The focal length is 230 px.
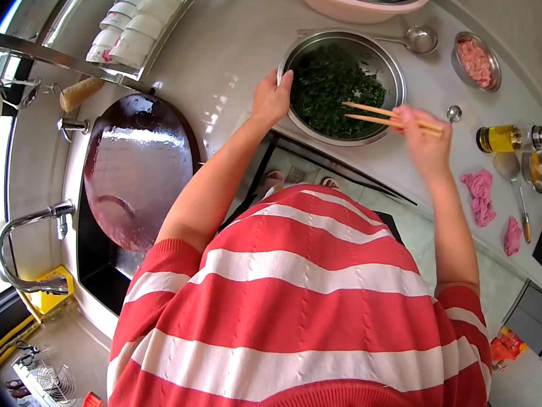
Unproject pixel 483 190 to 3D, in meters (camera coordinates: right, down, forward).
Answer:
(0.501, -0.033, 0.372)

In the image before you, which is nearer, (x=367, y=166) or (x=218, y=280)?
(x=218, y=280)

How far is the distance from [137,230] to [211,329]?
43.7 cm

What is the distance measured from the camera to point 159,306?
163mm

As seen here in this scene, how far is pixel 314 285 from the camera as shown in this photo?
18.5 cm

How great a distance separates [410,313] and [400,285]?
3.4 centimetres

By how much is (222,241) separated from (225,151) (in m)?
0.159

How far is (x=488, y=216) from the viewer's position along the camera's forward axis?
1.320 ft

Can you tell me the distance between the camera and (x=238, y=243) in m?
0.216

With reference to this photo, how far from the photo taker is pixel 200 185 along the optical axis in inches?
11.90

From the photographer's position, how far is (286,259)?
193 mm

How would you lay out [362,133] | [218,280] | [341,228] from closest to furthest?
[218,280] → [341,228] → [362,133]

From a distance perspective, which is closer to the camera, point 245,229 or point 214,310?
point 214,310

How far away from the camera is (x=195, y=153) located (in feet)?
1.484

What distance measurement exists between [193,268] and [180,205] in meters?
0.104

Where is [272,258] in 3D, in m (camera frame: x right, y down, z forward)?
(0.000, 0.047, 0.197)

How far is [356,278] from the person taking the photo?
0.187m

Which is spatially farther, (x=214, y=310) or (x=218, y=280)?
(x=218, y=280)

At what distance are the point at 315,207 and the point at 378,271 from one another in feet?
0.429

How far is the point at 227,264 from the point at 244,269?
16mm

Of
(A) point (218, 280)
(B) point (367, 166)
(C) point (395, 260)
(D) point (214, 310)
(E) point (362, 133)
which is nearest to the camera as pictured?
(D) point (214, 310)

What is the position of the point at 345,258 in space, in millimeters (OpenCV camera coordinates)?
(75, 56, 220)

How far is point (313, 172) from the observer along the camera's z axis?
124.0cm
